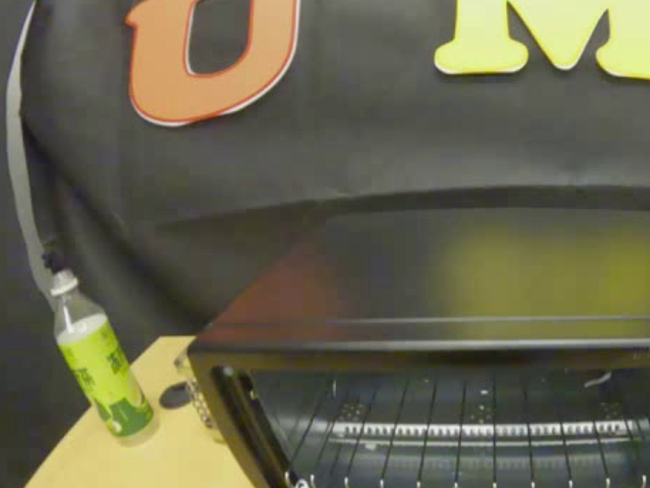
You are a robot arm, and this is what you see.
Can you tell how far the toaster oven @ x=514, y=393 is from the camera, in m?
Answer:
0.326
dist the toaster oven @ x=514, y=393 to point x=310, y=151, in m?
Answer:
0.418
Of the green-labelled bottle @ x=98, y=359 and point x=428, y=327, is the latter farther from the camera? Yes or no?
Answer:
No.
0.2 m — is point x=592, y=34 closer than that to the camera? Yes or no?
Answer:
No.
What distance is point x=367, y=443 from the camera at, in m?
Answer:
0.310
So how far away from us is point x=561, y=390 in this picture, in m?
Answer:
0.315
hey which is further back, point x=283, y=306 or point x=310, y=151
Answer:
point x=310, y=151
